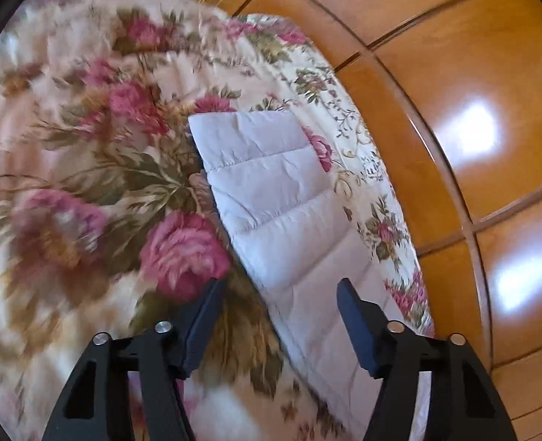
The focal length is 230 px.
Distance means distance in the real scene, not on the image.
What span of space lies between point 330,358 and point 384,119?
39.5 centimetres

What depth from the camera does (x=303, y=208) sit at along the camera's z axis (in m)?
0.18

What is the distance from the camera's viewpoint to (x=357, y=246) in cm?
20.9

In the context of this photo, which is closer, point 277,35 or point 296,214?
point 296,214

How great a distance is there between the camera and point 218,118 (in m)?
0.17

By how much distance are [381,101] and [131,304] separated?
455 mm

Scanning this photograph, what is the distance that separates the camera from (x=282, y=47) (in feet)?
0.98

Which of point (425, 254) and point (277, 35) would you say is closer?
point (277, 35)

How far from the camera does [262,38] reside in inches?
11.11

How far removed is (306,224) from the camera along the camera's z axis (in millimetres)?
177

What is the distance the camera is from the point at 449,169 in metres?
0.30

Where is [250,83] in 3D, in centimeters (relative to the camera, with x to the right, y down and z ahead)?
(-2.5, -15.8, 22.9)

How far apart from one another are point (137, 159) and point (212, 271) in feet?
0.27

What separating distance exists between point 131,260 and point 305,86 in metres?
0.32

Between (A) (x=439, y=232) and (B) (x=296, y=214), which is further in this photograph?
(A) (x=439, y=232)

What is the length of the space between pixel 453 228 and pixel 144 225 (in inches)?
18.14

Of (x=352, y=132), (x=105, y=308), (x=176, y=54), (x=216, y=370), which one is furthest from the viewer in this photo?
(x=352, y=132)

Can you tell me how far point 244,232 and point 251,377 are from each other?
0.299ft

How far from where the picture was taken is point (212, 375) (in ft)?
0.32

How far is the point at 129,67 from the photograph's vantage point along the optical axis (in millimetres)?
123

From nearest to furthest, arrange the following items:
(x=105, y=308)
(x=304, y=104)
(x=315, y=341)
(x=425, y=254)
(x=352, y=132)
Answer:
(x=105, y=308), (x=315, y=341), (x=304, y=104), (x=352, y=132), (x=425, y=254)

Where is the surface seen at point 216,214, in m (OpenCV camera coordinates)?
(-0.035, -0.004, 0.144)

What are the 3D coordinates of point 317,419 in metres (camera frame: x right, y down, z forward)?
(0.034, 0.154, 0.123)
